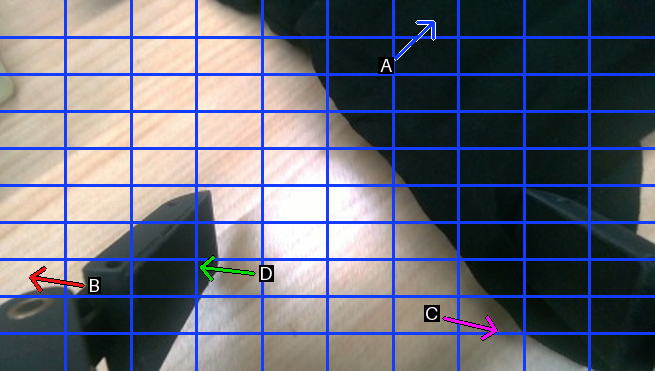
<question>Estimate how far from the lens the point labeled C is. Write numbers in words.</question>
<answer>Ninety-seven millimetres</answer>
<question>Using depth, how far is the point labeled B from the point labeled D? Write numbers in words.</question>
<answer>Seventy-four millimetres</answer>
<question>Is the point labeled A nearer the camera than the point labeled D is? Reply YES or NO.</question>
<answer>NO</answer>
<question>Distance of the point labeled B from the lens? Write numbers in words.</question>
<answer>One hundred ten millimetres</answer>
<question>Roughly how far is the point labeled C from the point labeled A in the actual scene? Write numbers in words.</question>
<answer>One hundred millimetres</answer>
